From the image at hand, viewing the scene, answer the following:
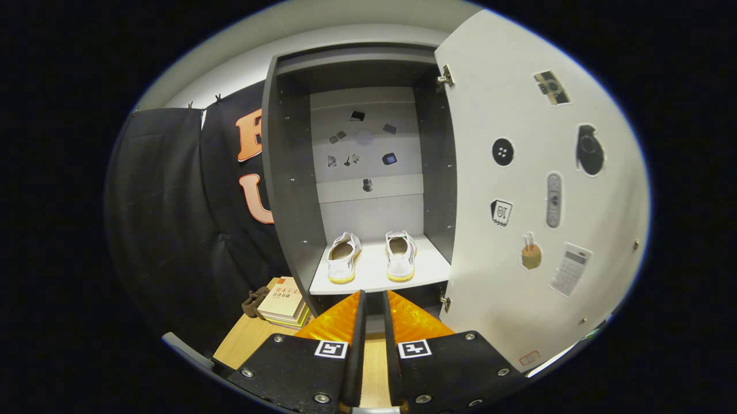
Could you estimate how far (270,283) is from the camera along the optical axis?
0.84m

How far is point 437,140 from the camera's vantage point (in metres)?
0.40

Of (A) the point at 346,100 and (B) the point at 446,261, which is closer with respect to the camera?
(B) the point at 446,261

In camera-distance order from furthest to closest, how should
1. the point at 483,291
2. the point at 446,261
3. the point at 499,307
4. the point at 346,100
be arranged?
the point at 346,100 > the point at 446,261 > the point at 483,291 > the point at 499,307

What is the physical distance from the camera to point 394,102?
531mm

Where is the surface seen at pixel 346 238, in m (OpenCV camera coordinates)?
(-0.072, 0.073, 0.482)

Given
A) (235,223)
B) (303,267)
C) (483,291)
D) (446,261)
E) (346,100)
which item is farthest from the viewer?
(235,223)

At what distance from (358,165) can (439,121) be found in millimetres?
299

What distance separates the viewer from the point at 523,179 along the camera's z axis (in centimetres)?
15.5

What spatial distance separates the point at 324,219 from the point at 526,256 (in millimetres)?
567

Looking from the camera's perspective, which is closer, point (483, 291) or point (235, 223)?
point (483, 291)

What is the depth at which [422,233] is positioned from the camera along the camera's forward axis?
25.46 inches

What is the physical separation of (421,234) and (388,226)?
4.70 inches

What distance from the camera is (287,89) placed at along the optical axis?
12.19 inches

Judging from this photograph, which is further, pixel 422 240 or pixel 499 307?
pixel 422 240

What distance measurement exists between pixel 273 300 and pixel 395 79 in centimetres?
96.3

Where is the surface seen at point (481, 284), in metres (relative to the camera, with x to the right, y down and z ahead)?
(0.172, 0.130, 0.248)

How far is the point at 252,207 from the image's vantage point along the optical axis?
0.81 meters

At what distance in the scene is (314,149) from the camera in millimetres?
548

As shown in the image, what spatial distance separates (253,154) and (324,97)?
19.28 inches

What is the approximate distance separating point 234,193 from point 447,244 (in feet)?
3.32

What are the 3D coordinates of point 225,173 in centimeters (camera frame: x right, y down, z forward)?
(-79.2, -24.9, 75.6)

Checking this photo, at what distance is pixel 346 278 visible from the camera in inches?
15.40
